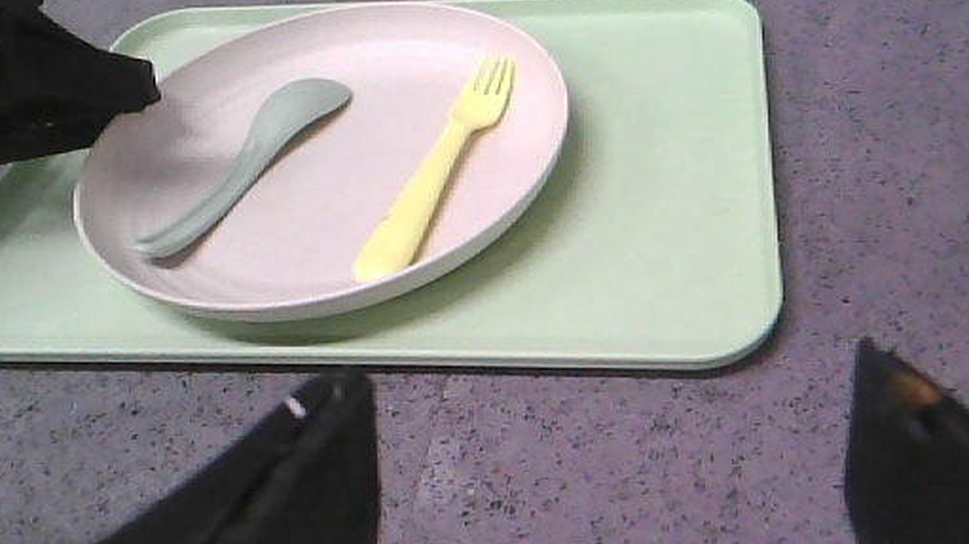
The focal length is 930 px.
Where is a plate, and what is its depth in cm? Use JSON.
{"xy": [275, 262], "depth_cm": 41.1}
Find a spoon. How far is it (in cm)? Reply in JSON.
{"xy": [304, 101], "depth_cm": 47.8}
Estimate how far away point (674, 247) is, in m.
0.396
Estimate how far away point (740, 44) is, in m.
0.508
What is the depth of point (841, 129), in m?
0.448
